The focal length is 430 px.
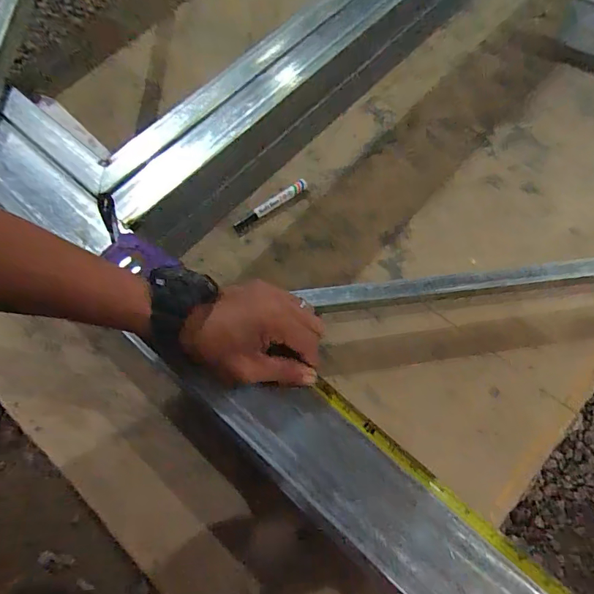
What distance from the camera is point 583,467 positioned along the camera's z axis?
49.7 cm

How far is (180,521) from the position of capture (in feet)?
1.71

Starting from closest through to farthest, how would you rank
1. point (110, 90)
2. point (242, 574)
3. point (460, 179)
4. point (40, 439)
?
point (242, 574)
point (40, 439)
point (460, 179)
point (110, 90)

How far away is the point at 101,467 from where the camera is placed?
22.77 inches

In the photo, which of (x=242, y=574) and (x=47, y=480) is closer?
(x=242, y=574)

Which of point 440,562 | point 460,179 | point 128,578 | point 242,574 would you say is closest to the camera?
point 440,562

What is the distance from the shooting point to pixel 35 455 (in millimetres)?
620

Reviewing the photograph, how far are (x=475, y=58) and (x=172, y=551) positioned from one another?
91.8cm

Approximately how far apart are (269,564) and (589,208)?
0.68 meters

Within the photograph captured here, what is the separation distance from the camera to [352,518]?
336mm

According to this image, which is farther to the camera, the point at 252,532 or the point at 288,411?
the point at 252,532

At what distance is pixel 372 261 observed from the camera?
0.64 metres

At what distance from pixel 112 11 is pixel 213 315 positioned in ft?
3.30

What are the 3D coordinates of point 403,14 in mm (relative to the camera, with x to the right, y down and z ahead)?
(146, -377, 601)

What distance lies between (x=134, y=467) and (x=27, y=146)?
1.352 feet

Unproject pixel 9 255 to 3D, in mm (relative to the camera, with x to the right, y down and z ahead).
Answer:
(-214, -29, 350)

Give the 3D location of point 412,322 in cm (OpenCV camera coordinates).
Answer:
(16.4, 3.7, 59.1)

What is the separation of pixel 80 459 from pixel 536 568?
1.822 feet

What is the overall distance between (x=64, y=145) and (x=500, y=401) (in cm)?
61.3

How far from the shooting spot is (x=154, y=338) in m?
0.38

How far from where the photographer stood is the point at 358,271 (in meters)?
0.64

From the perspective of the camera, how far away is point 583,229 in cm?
62.1

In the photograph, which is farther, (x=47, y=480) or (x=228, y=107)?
(x=47, y=480)
